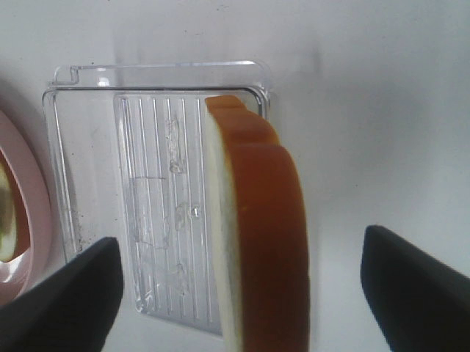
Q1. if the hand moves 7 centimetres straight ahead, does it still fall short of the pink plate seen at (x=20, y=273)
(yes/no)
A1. Yes.

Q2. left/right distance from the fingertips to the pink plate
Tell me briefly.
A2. That's 18.7 centimetres to the left.

